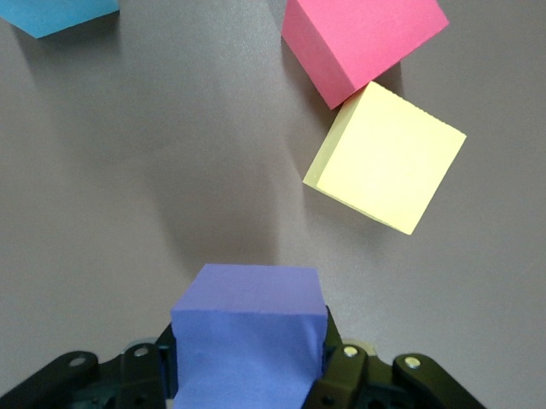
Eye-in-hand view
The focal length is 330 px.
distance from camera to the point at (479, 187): 242 mm.
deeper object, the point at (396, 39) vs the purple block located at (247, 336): The point at (396, 39).
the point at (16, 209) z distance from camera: 228 mm.
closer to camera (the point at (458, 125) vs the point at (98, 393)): The point at (98, 393).
